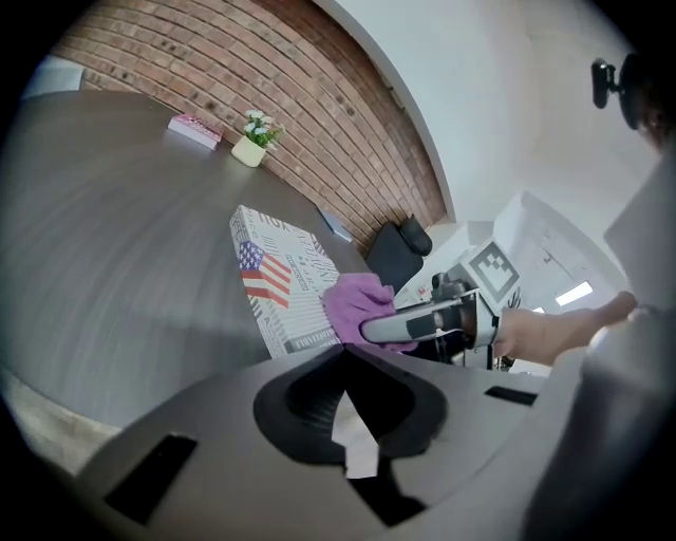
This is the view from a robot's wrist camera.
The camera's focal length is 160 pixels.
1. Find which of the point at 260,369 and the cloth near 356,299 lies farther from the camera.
The cloth near 356,299
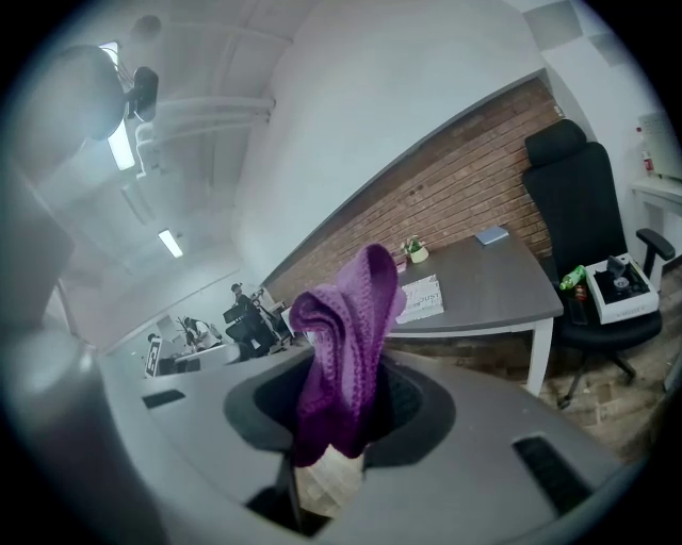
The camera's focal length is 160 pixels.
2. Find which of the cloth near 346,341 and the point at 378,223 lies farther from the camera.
The point at 378,223
